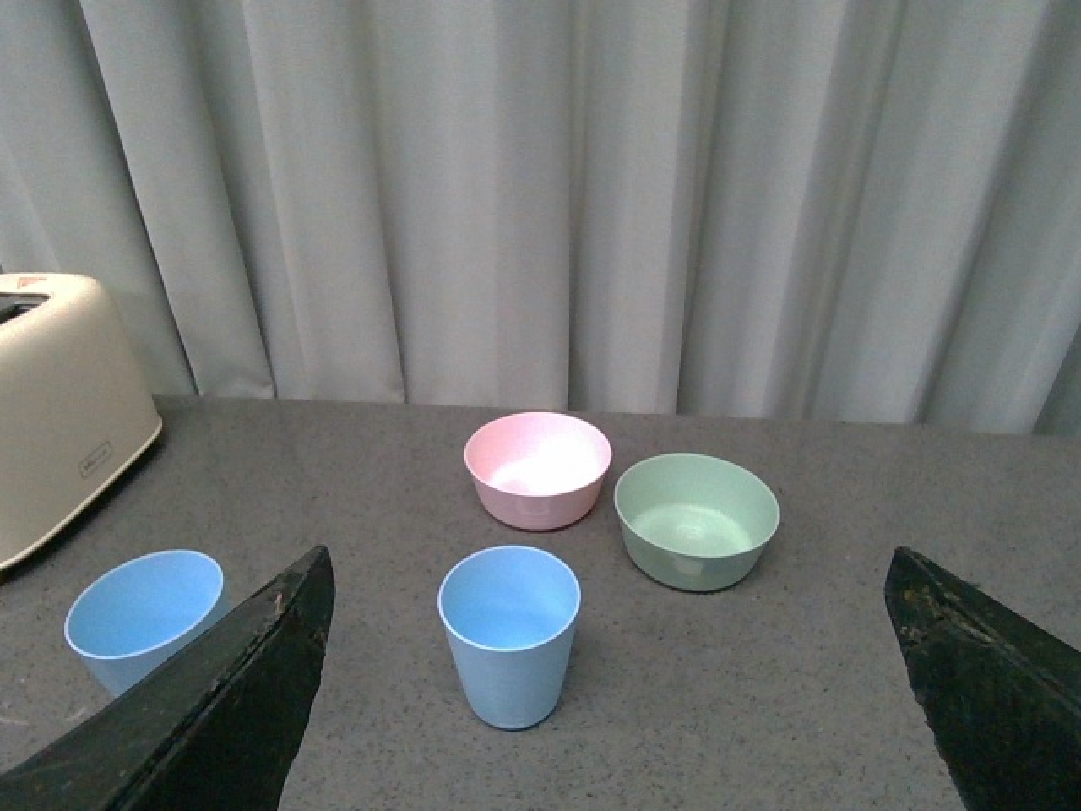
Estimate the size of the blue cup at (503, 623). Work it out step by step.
Physical size ≈ 10.0 cm
Edge pixels: (483, 721), (520, 546)
Size in pixels = sqrt((520 - 483)^2 + (721 - 546)^2) = 179 px
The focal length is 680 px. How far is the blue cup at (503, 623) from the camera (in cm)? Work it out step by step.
Depth = focal length * physical size / size in pixels = 680 * 10.0 / 179 = 38.0 cm
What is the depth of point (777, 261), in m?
0.62
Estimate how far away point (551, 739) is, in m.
0.38
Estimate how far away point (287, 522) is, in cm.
54.6
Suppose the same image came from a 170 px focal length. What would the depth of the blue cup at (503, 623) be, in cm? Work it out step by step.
Depth = focal length * physical size / size in pixels = 170 * 10.0 / 179 = 9.5 cm
